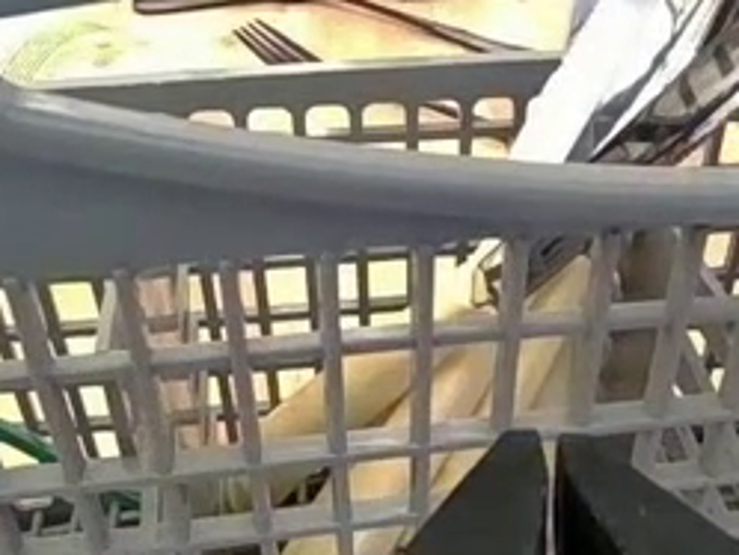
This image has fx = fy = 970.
what's the real distance the point at [639, 117] to the point at [633, 526]
[A] 38mm
[B] 77mm
[C] 19mm
[D] 9mm

B

Estimate depth: the point at [636, 476].
[A] 48mm
[B] 163mm
[C] 26mm
[D] 89mm

D

From this vantage point, how far off is the point at [684, 408]?
[A] 290mm
[B] 62mm
[C] 628mm
[D] 134mm

D

Distance, the point at [684, 408] to the point at [541, 458]?
[A] 48mm
[B] 72mm
[C] 108mm

A

Between the point at [541, 360] and the point at [479, 179], what's the distance?
[A] 84mm
[B] 13mm
[C] 45mm
[D] 25mm

C

Quick sanity check: the point at [633, 526] more than 140mm out from the camera?
[A] No
[B] Yes

A

What distance is the point at [639, 117] from the camera at?
[A] 403mm
[B] 139mm
[C] 236mm

B

